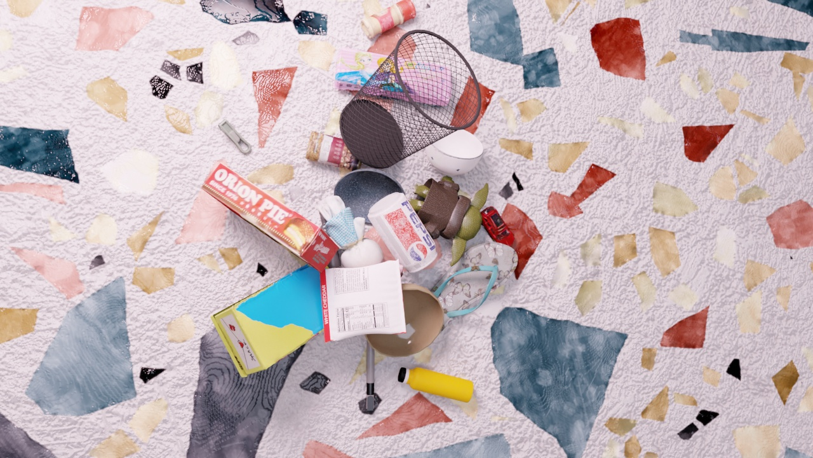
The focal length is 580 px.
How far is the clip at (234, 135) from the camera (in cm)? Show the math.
Edge pixels: (221, 122), (249, 153)
Real size ≈ 8.0 cm
Apparent size = sqrt((249 - 221)^2 + (153 - 122)^2) = 42 px
Distance = focal length * real size / apparent size = 580 * 8.0 / 42 = 110.5 cm
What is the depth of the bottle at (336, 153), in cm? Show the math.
Edge pixels: (306, 150), (360, 163)
Real size ≈ 10.6 cm
Apparent size = sqrt((360 - 306)^2 + (163 - 150)^2) = 56 px
Distance = focal length * real size / apparent size = 580 * 10.6 / 56 = 109.8 cm
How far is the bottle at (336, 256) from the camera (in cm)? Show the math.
Edge pixels: (322, 214), (330, 267)
Real size ≈ 10.3 cm
Apparent size = sqrt((330 - 322)^2 + (267 - 214)^2) = 54 px
Distance = focal length * real size / apparent size = 580 * 10.3 / 54 = 110.6 cm
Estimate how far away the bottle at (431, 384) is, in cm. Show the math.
Edge pixels: (398, 374), (473, 392)
Real size ≈ 15.0 cm
Apparent size = sqrt((473 - 398)^2 + (392 - 374)^2) = 77 px
Distance = focal length * real size / apparent size = 580 * 15.0 / 77 = 113.0 cm
